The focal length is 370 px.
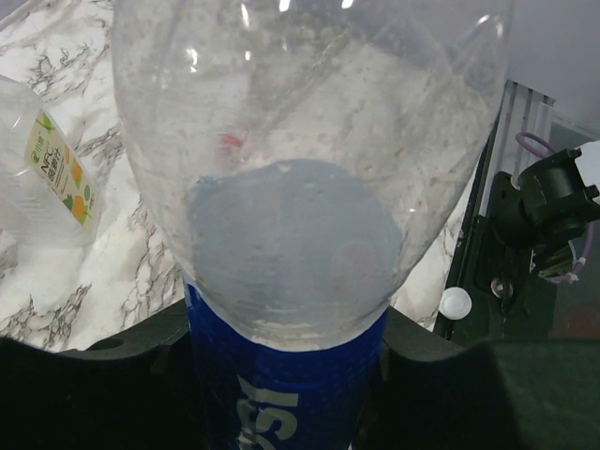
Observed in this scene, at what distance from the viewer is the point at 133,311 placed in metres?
0.396

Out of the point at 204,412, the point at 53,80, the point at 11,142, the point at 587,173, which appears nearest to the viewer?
the point at 204,412

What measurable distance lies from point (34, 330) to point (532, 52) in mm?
794

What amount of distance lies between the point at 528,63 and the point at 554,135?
0.130 m

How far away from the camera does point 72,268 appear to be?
40.2 cm

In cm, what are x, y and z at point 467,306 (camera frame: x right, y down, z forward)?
(20.6, 9.6, 45.8)

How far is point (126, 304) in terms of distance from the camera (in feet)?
1.304

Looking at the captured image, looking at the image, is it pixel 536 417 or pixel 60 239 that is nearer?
pixel 536 417

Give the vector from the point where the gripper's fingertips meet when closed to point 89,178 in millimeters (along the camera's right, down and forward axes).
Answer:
(-225, -74, 246)

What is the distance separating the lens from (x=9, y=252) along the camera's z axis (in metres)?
0.398

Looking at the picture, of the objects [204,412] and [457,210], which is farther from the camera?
[457,210]

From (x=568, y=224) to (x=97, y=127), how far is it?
0.580 metres

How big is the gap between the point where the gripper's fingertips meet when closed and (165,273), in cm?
30.9

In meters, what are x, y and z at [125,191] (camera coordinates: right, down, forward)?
(-0.219, -0.046, 0.449)

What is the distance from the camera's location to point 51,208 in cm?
33.2

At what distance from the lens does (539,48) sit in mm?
587

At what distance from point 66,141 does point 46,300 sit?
0.172 m

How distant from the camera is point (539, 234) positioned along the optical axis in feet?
1.414

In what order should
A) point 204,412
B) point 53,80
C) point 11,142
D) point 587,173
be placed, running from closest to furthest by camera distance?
point 204,412, point 11,142, point 587,173, point 53,80

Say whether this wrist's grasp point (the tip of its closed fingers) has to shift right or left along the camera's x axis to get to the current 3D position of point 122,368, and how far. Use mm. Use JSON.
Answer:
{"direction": "left", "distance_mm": 18}

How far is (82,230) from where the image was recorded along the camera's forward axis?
1.261 ft

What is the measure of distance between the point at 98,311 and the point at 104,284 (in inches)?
1.18

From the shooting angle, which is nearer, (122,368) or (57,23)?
(122,368)

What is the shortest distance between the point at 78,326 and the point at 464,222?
1.631 ft

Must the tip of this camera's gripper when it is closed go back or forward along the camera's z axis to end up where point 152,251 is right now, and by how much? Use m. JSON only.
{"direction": "forward", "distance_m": 0.276}

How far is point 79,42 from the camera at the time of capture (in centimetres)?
53.1

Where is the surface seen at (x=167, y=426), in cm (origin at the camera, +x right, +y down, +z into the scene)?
(-2.6, 3.7, 6.9)
